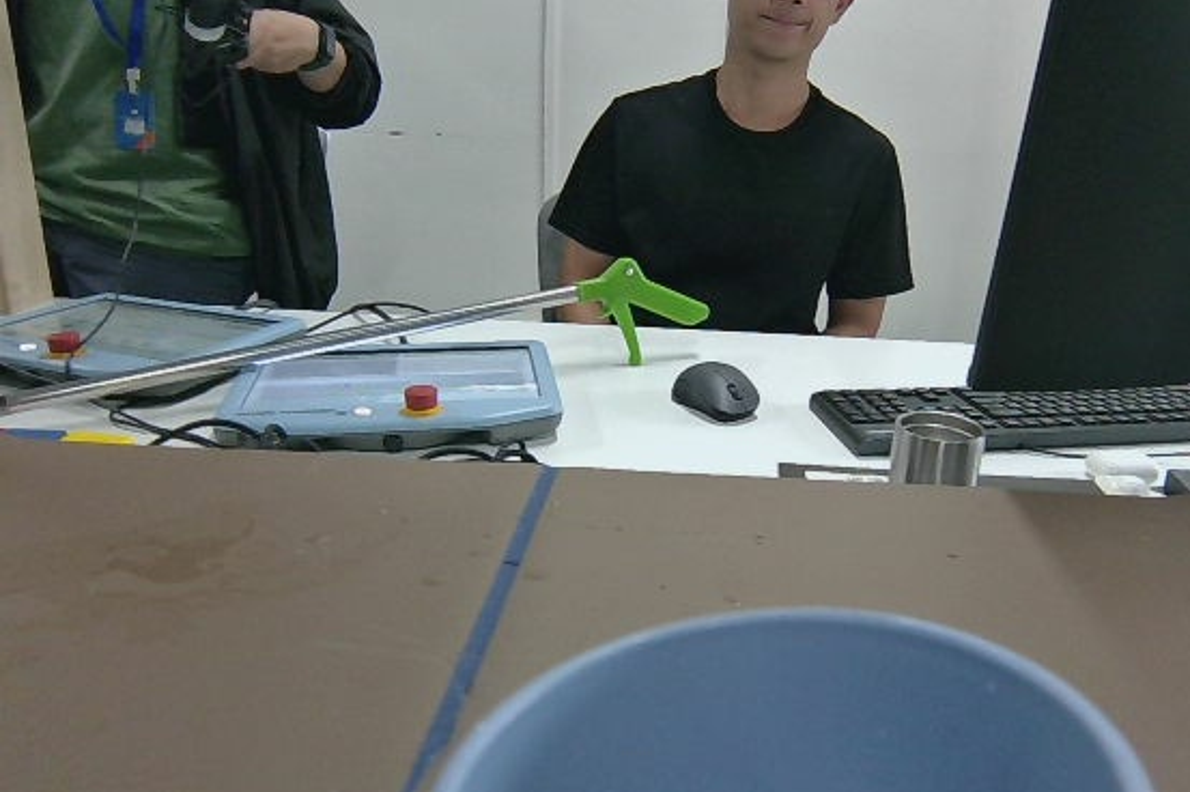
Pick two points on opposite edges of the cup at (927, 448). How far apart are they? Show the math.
Physical span ~ 5.6 cm
Edges: (891, 448), (982, 448)
Apparent span = 982 - 891 = 91 px
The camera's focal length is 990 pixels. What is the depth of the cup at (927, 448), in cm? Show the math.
Depth = focal length * physical span / apparent span = 990 * 5.6 / 91 = 60.9 cm
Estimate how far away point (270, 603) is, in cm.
44.1
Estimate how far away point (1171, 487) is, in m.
0.814
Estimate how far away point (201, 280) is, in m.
1.520
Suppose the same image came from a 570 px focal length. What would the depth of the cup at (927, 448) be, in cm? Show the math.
Depth = focal length * physical span / apparent span = 570 * 5.6 / 91 = 35.1 cm
